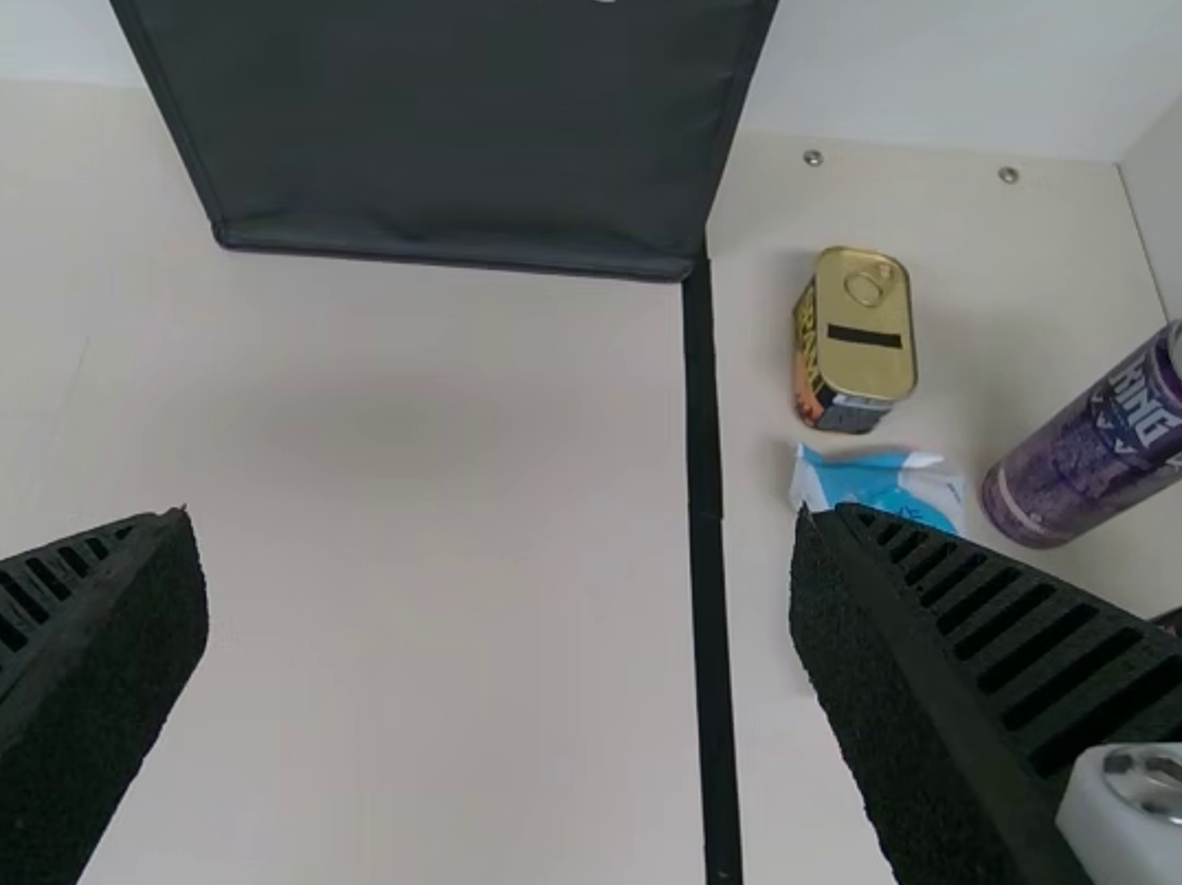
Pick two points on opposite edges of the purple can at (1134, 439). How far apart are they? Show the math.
True span ≈ 5.6 cm
Opposite edges: (1099, 380), (1164, 487)
Apparent span = sqrt((1164 - 1099)^2 + (487 - 380)^2) = 125 px
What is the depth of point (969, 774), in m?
0.068
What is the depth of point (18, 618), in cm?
8.6
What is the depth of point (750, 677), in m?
0.438
